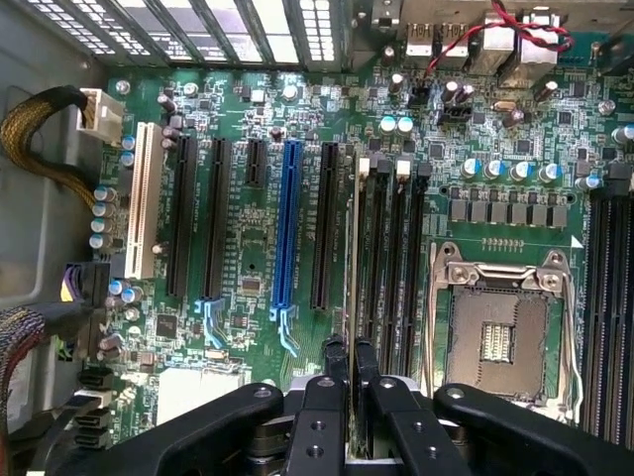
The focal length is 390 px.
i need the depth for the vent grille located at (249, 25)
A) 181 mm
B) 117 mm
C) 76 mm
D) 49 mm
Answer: A
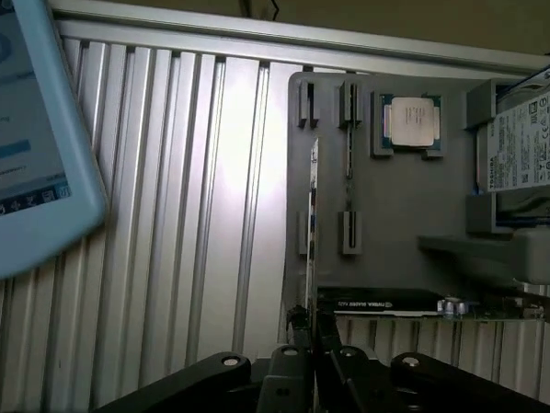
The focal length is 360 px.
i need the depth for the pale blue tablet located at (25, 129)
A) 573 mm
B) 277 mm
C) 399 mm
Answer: B
